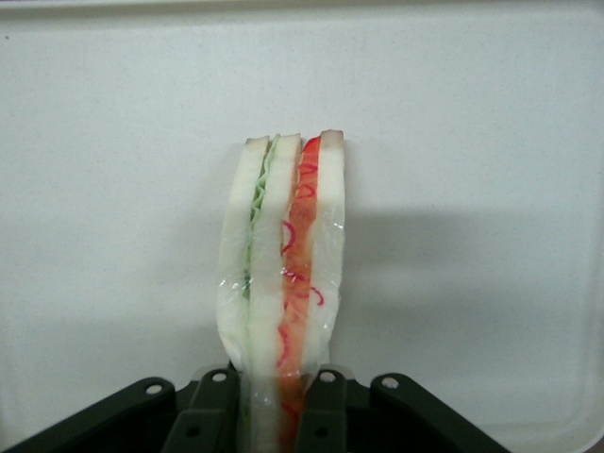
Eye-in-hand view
the spot at pixel [124, 419] distance to camera - 0.099 metres.
the spot at pixel [527, 391] distance to camera - 0.223 metres.
the spot at pixel [86, 78] distance to camera - 0.187 metres.
the spot at pixel [88, 262] distance to camera - 0.206 metres.
the spot at pixel [459, 197] distance to camera - 0.200 metres.
the spot at pixel [506, 272] distance to camera - 0.209 metres.
depth at the spot at pixel [452, 29] - 0.185 metres.
the spot at pixel [88, 262] to the spot at pixel [459, 197] dist - 0.210 metres.
